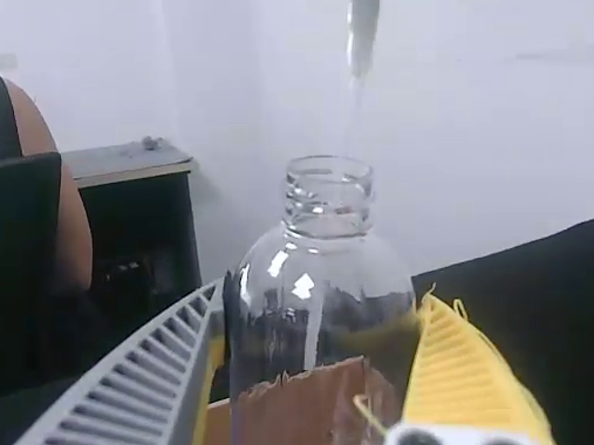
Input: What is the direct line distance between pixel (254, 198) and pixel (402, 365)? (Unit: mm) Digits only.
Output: 1504
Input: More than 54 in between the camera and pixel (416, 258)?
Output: no
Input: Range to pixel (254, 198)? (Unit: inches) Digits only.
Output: 63.3
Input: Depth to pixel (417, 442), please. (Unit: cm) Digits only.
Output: 7.9
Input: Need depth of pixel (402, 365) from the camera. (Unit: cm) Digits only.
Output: 11.6
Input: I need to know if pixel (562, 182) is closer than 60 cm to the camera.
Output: no
